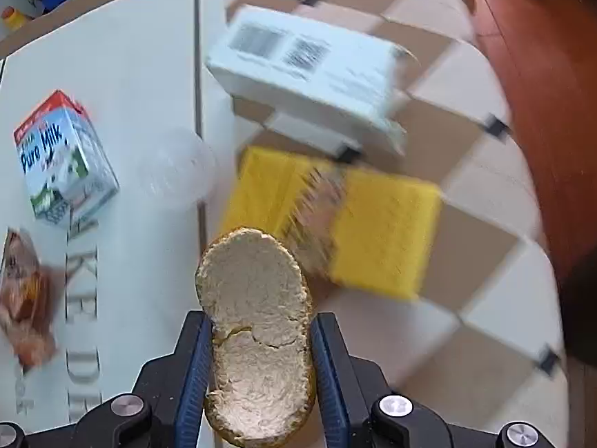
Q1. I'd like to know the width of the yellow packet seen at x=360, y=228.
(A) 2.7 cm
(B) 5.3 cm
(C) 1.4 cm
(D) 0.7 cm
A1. B

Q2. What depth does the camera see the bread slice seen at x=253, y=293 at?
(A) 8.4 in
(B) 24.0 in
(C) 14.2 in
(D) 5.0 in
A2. D

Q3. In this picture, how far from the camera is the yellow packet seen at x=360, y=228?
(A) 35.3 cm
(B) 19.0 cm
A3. B

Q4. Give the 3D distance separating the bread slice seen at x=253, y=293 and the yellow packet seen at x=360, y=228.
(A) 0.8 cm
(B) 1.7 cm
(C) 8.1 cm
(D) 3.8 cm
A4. C

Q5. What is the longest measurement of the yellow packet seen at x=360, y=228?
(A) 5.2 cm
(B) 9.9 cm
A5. B

